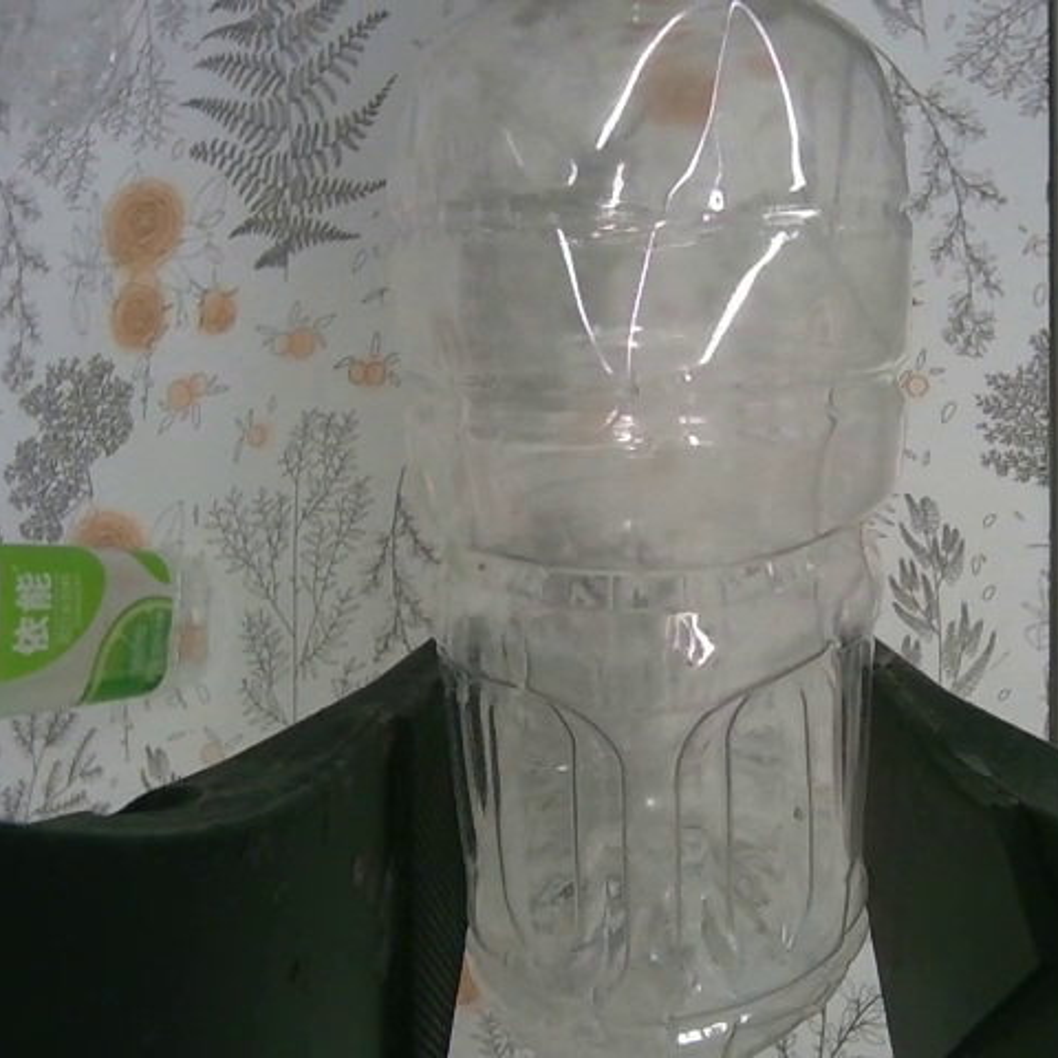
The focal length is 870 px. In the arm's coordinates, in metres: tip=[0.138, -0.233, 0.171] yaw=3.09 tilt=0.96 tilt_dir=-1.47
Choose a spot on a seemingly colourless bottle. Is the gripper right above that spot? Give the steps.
Seemingly colourless bottle: pixel (673, 891)
Going straight down, the gripper lands at: (664, 639)
Gap right in the picture ~ 0.011 m
Gap up in the picture ~ -0.026 m
Picture right, in the arm's axes = (cos(yaw), sin(yaw)) = (cos(3.09), sin(3.09)) = (-0.999, 0.052)
Picture up, in the arm's axes = (-sin(yaw), cos(yaw)) = (-0.052, -0.999)
Move = gap right * picture right + gap up * picture up = 0.011 * (-0.999, 0.052) + (-0.026) * (-0.052, -0.999) = (-0.010, 0.027) m
New position = tip + move = (0.138, -0.233) + (-0.010, 0.027) = (0.128, -0.206) m
Length of the move = sqrt((-0.010)**2 + 0.027**2) = 0.029 m
Lined up (within 0.02 m)? 0.029 >= 0.02, so no
